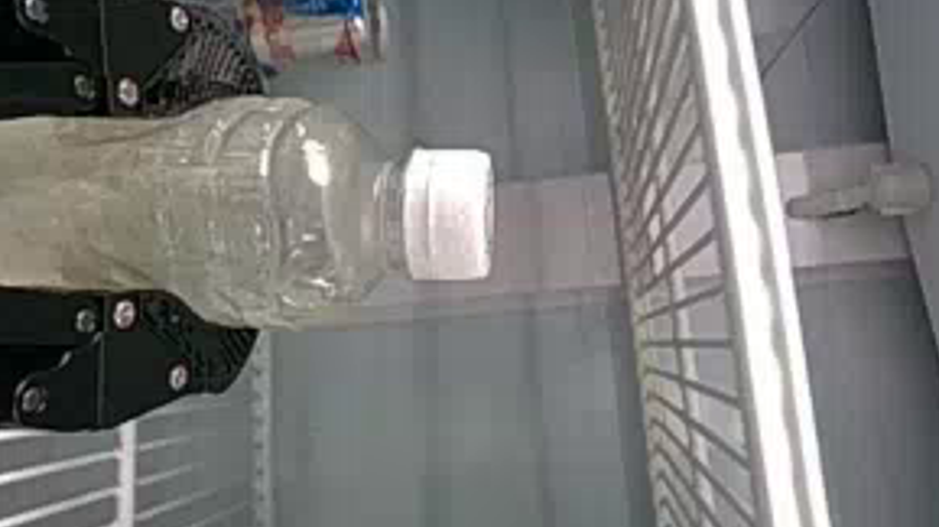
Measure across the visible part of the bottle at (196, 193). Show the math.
Actual span ≈ 4.3 cm
Edges: (196, 108), (196, 310)
Span in pixels = 310 - 108 = 202 px
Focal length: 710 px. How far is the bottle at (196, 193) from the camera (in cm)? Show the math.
Depth = focal length * actual span / span in pixels = 710 * 4.3 / 202 = 15.1 cm
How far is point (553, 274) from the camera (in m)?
0.514
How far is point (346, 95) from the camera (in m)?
0.581
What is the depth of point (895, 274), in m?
0.493
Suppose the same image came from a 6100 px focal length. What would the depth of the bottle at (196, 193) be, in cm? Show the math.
Depth = focal length * actual span / span in pixels = 6100 * 4.3 / 202 = 129.9 cm
